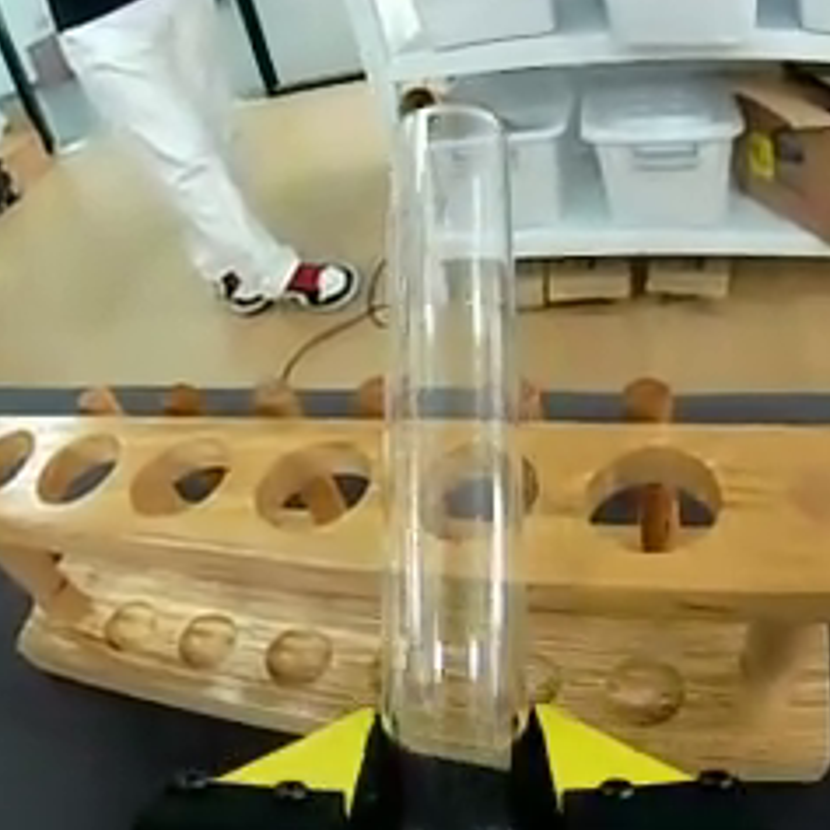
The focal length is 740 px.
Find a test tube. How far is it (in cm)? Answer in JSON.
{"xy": [457, 681], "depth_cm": 9.8}
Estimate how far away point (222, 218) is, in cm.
156.0
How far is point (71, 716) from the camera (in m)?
0.197
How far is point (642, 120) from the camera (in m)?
1.285
